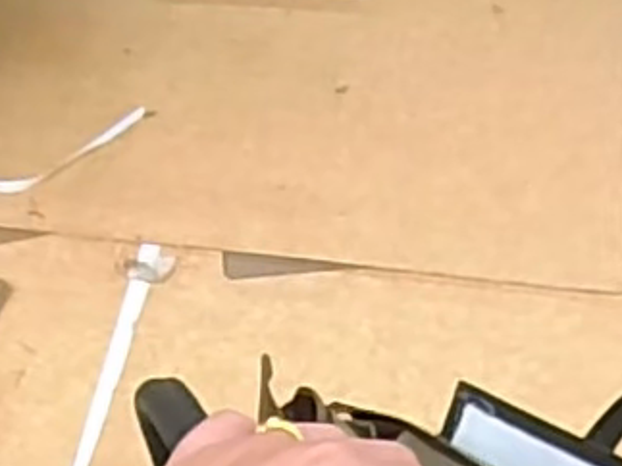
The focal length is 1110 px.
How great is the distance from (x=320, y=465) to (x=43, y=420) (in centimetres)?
46.3

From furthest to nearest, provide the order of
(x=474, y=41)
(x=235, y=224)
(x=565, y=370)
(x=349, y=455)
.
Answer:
(x=474, y=41) > (x=235, y=224) > (x=565, y=370) > (x=349, y=455)

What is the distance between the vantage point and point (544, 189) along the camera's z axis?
77.5 cm

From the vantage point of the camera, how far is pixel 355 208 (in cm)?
77.2

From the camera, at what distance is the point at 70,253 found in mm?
759

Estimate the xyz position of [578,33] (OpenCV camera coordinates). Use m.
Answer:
(0.207, -0.154, 0.865)

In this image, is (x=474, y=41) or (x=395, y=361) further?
(x=474, y=41)

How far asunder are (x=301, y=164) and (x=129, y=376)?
0.203m

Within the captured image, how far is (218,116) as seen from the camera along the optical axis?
83.1 centimetres

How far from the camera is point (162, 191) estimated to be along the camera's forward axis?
788mm

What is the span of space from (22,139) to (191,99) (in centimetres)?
13.0

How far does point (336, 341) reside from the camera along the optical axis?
708 millimetres

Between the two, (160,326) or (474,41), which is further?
(474,41)

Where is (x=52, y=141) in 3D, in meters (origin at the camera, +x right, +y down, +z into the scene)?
(-0.191, -0.068, 0.819)

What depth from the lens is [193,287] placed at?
2.419 ft

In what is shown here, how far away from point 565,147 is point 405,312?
0.181 metres

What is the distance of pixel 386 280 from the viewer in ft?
2.418

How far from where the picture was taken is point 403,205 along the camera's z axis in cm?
77.2

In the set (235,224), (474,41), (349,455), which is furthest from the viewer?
(474,41)

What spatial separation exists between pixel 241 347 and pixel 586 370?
21.5 centimetres

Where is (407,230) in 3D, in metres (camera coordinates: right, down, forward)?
(0.065, -0.002, 0.759)

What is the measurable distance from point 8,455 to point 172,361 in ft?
0.374
